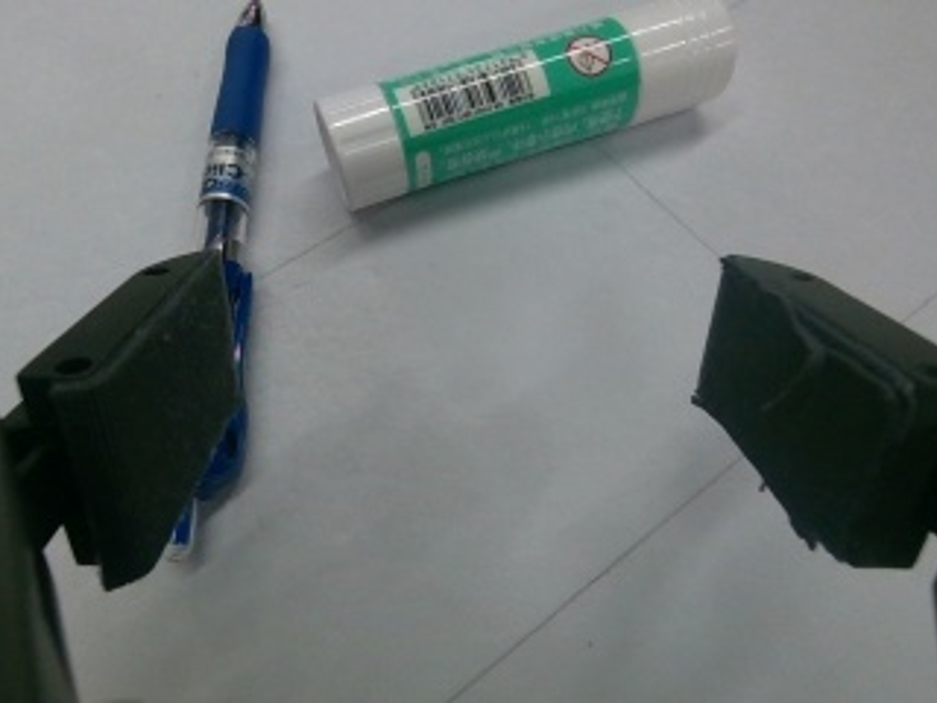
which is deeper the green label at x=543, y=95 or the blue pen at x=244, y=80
the blue pen

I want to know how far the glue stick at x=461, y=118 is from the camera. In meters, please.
around 0.137 meters

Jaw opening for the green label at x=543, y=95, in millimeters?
around 23 millimeters

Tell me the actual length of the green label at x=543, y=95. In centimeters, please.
around 5.6 centimeters

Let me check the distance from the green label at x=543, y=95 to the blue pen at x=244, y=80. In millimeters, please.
around 76 millimeters

